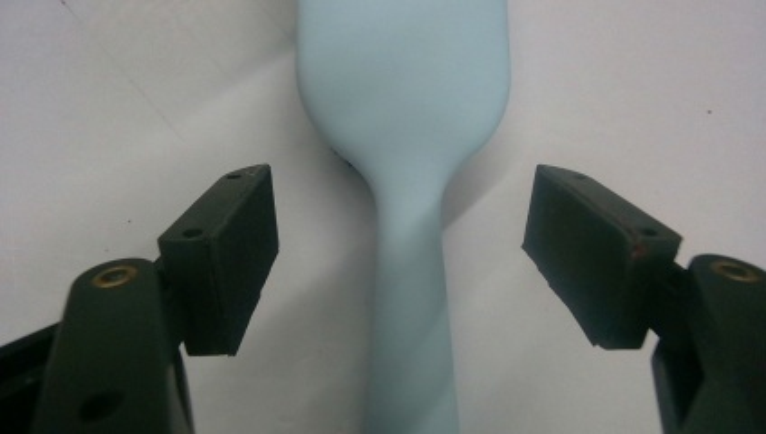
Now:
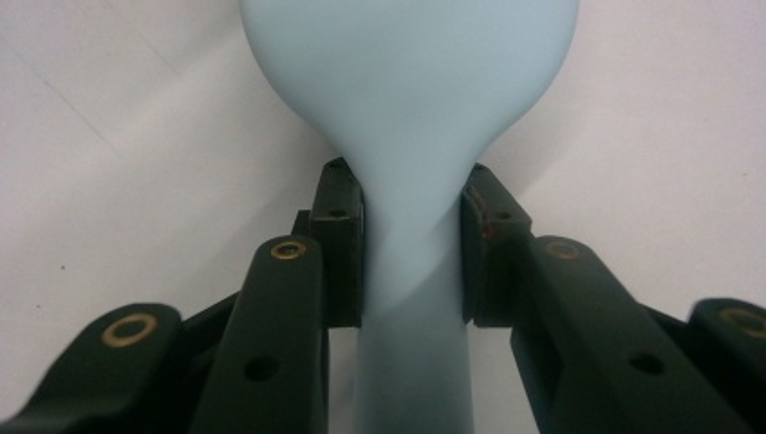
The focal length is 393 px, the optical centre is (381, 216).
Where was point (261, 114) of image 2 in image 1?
[295, 118]
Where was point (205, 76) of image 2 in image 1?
[255, 87]
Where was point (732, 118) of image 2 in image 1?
[648, 152]
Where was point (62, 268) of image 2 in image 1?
[128, 222]
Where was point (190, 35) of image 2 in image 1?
[246, 55]
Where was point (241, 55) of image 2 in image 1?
[284, 73]
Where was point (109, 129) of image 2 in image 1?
[176, 119]
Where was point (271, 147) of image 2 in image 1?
[302, 143]
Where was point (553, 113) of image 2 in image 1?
[517, 137]
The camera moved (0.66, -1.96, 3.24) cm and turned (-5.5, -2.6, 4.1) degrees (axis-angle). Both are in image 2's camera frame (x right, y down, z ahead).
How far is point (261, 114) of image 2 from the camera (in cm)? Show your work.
Same point in image 1: (295, 118)
Lens distortion: small
Corrected for the turn = (295, 118) rotated by (5.5, 2.6, -4.1) degrees = (303, 84)
Parallax in x = 303 - 261 = 42 px
Pixels from centre = 303 - 381 = -78 px
Depth = (focal length * move right - pixels from centre * move ahead) / parallax = (393 * 0.66 - (-78) * 3.24) / 42 = (259.38 - (-252.72)) / 42 = 512.1 / 42 = 12.2 cm
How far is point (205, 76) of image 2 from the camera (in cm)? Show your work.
Same point in image 1: (255, 87)
Lens distortion: small
Corrected for the turn = (255, 87) rotated by (5.5, 2.6, -4.1) degrees = (260, 55)
Parallax in x = 260 - 205 = 55 px
Pixels from centre = 260 - 381 = -121 px
Depth = (focal length * move right - pixels from centre * move ahead) / parallax = (393 * 0.66 - (-121) * 3.24) / 55 = (259.38 - (-392.04)) / 55 = 651.42 / 55 = 11.8 cm
